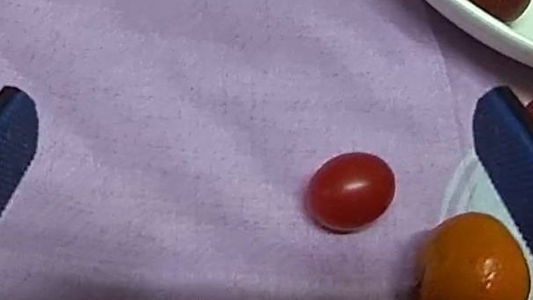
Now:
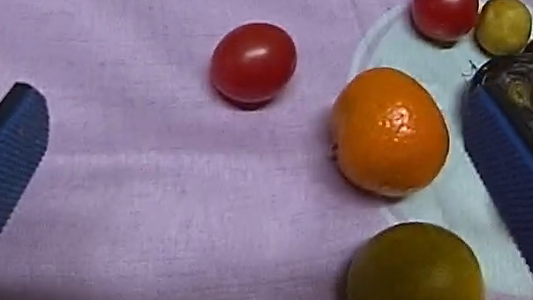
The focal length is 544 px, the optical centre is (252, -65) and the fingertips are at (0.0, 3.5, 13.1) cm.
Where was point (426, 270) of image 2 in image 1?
out of view
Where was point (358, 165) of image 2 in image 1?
out of view
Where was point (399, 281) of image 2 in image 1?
out of view
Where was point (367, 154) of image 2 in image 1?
[450, 297]
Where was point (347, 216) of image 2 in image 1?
out of view
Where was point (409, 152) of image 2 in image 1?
[491, 298]
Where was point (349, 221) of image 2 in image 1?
out of view
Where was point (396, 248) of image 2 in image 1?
out of view
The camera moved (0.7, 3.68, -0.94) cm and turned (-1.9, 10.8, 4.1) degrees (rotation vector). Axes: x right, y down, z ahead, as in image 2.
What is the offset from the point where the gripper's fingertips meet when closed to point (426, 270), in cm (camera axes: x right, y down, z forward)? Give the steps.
Same point in image 1: out of view, so can't triangulate
Estimated depth ≈ 11.8 cm
Right of the camera ≈ 4.6 cm
Down from the camera ≈ 8.8 cm
Offset = (right, down, depth) − fingertips = (4.6, 8.8, 11.8) − (0.0, 3.5, 13.1) = (4.6, 5.3, -1.3) cm
Between the fingers? no
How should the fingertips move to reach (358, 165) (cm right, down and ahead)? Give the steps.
Same point in image 1: out of view, so can't triangulate
Estimated depth ≈ 15.0 cm
Right of the camera ≈ 3.2 cm
Down from the camera ≈ 6.9 cm
Offset = (right, down, depth) − fingertips = (3.2, 6.9, 15.0) − (0.0, 3.5, 13.1) = (3.2, 3.4, 1.9) cm
Between the fingers? no
